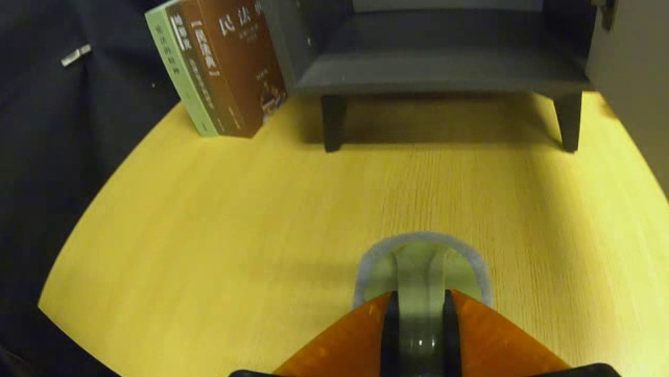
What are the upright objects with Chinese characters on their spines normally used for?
Reading
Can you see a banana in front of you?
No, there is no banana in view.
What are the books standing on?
The light wooden table
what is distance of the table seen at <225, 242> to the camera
0.405 m
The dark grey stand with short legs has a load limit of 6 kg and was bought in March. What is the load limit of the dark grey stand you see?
The dark grey stand has a load limit of 6 kg.
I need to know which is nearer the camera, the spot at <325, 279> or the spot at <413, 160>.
the spot at <325, 279>
